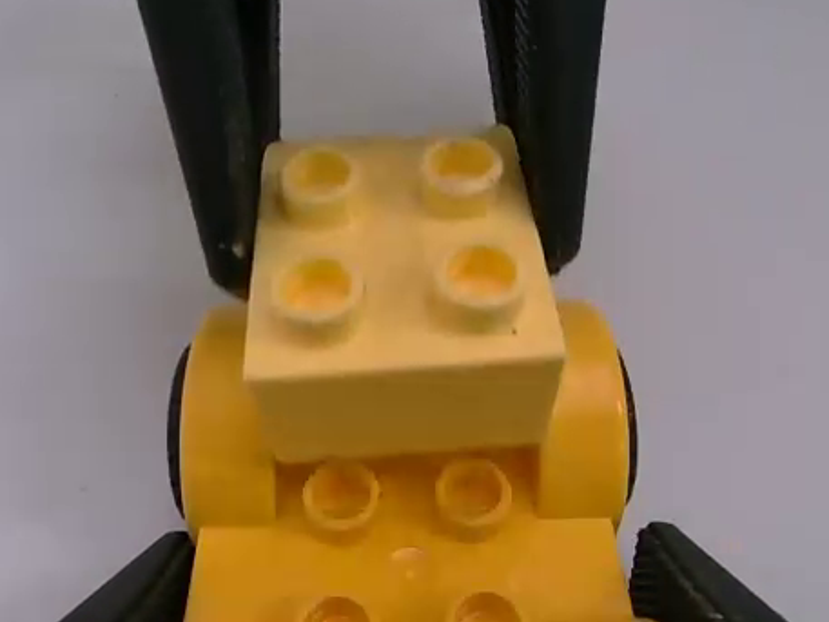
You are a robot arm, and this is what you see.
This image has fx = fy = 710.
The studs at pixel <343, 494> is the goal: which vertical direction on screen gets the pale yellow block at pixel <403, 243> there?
down
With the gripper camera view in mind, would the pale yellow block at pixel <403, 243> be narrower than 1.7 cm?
no
